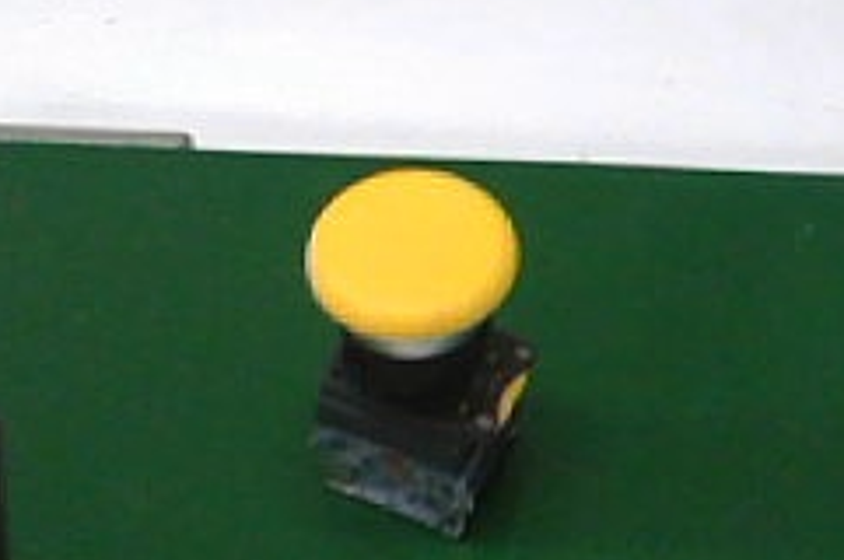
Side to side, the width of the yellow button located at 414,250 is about 36 mm.
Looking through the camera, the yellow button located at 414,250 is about 304 mm away.
